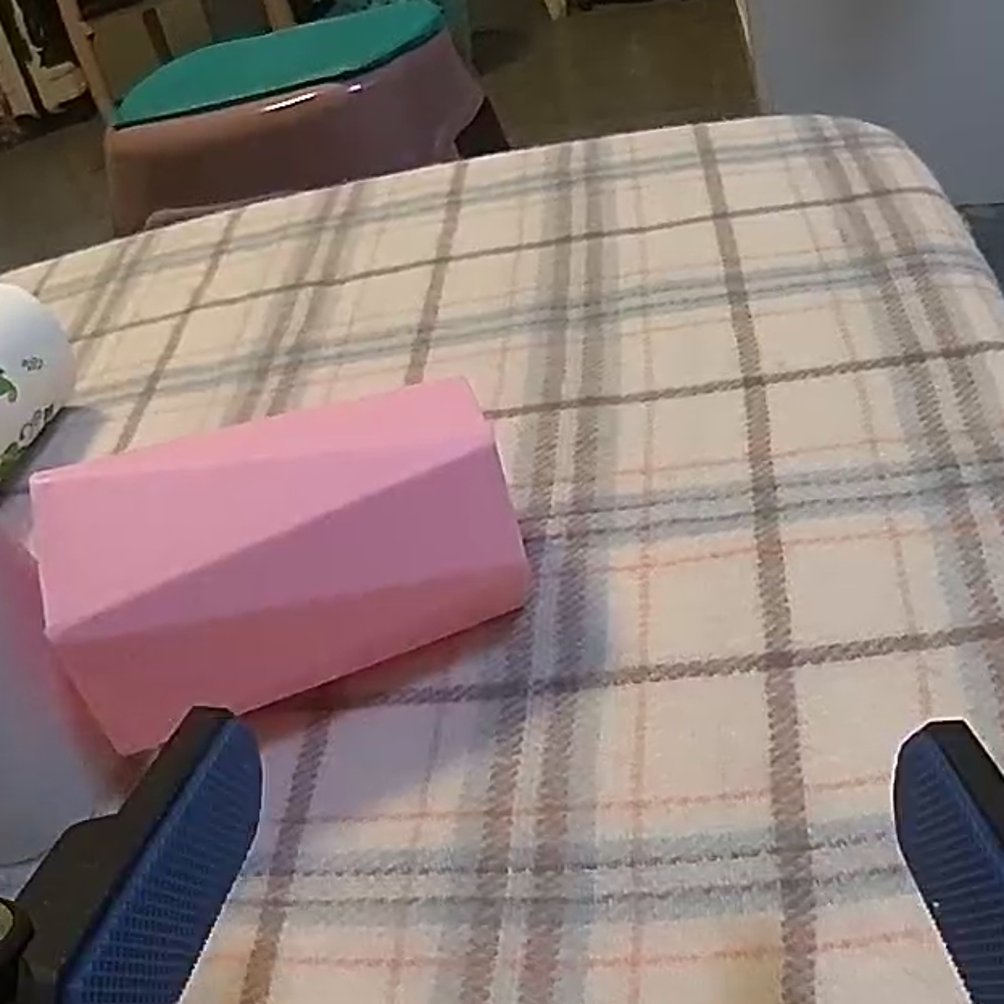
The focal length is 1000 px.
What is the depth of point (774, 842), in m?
0.169
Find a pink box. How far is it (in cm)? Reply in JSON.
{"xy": [237, 568], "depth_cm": 17.9}
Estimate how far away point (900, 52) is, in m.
1.120
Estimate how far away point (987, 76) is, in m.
1.127
